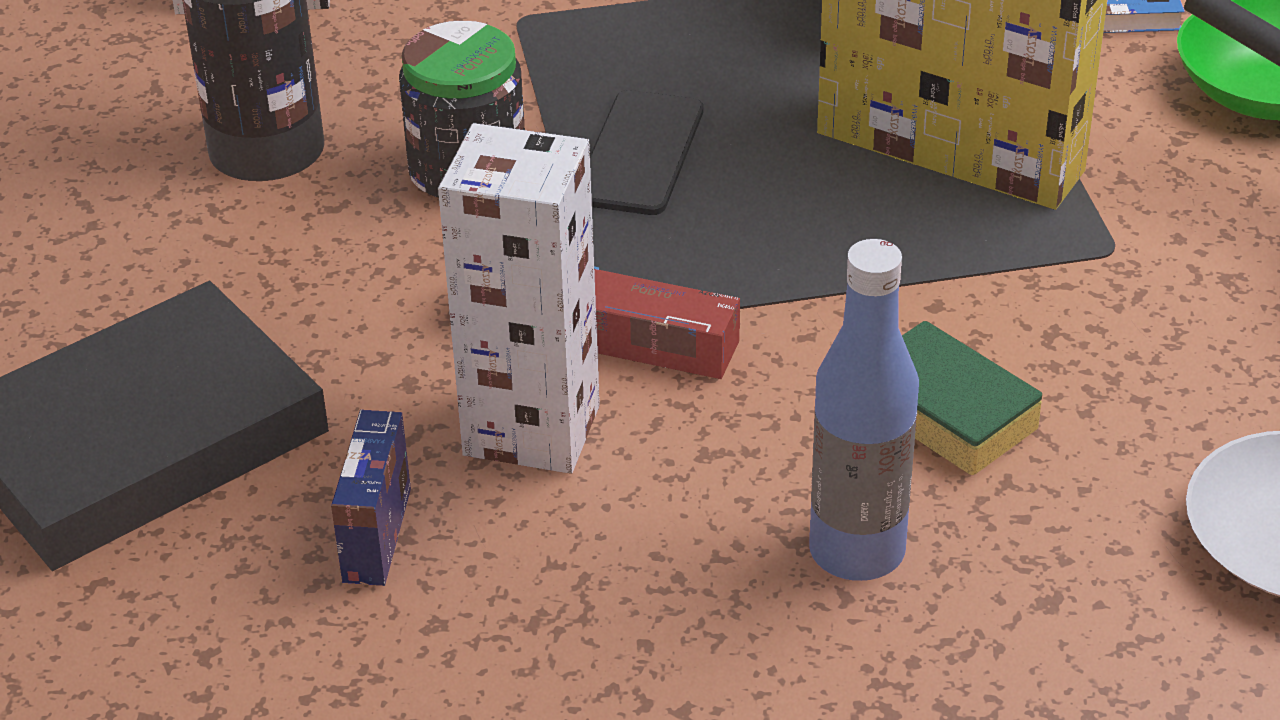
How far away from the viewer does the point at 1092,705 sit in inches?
54.51

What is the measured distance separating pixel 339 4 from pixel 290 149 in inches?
9.21

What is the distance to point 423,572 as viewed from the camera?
147.4 centimetres

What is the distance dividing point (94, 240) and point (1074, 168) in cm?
71.4

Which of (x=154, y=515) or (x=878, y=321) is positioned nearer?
(x=878, y=321)

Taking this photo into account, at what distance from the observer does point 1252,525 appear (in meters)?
1.486

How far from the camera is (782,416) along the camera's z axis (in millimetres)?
1575

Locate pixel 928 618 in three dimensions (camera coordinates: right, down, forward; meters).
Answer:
(0.174, 0.156, 1.438)

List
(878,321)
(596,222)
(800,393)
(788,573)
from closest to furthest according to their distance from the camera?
(878,321)
(788,573)
(800,393)
(596,222)

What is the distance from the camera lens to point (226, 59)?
5.611 ft

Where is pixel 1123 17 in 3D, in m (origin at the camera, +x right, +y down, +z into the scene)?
(0.384, -0.272, 1.898)

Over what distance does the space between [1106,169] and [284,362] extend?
24.88 inches

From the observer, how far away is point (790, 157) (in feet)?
5.863

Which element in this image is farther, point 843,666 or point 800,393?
point 800,393

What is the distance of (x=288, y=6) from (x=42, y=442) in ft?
1.247

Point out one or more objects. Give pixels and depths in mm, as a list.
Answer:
- box [145,421]: 1525 mm

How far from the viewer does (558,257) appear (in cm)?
142.0

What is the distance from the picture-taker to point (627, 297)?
5.278ft
